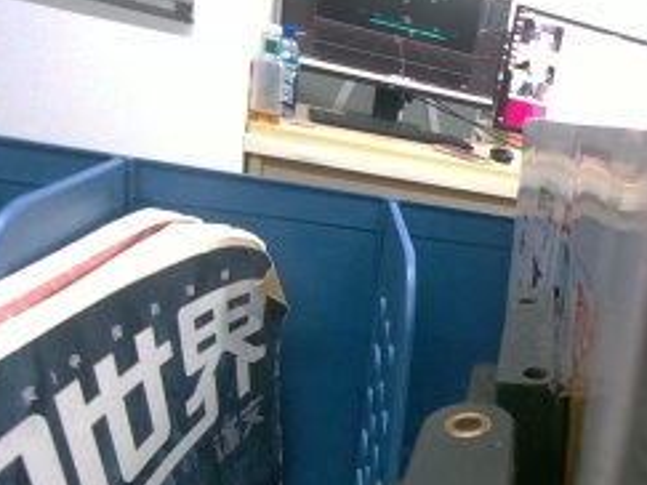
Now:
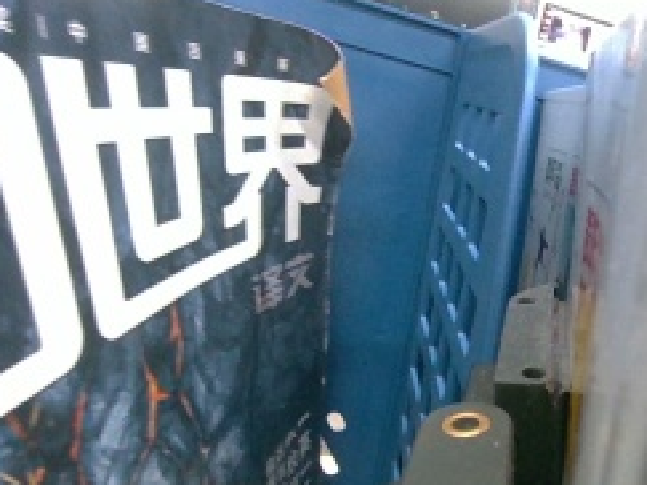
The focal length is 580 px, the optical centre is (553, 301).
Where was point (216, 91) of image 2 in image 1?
[174, 325]
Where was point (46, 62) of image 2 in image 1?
[58, 397]
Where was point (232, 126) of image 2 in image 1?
[188, 341]
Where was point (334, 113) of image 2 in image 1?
[269, 300]
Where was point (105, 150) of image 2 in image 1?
[97, 426]
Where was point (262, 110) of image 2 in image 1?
[211, 315]
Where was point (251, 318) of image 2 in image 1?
[214, 469]
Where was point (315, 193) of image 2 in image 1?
[261, 350]
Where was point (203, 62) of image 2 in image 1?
[162, 312]
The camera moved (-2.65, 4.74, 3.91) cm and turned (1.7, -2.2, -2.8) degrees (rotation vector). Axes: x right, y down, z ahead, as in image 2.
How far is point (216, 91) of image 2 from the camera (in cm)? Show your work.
Match in image 1: (174, 325)
Lens distortion: small
With the camera's turn undone = (174, 325) rotated by (-1.7, 2.2, 2.8) degrees = (203, 324)
Disparity in y = 324 - 91 = 233 px
Pixels from centre = 324 - 301 = 23 px
Depth = (focal length · move down - pixels from centre · move ahead) / disparity = (580 · 4.74 - 23 · 3.91) / 233 = (2749.2 - 89.93) / 233 = 2659.27 / 233 = 11.4 cm
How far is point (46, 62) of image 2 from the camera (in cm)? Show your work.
Match in image 1: (58, 397)
Lens distortion: small
With the camera's turn undone = (58, 397) rotated by (-1.7, 2.2, 2.8) degrees = (89, 388)
Disparity in y = 388 - 62 = 326 px
Pixels from centre = 388 - 301 = 87 px
Depth = (focal length · move down - pixels from centre · move ahead) / disparity = (580 · 4.74 - 87 · 3.91) / 326 = (2749.2 - 340.17) / 326 = 2409.03 / 326 = 7.4 cm
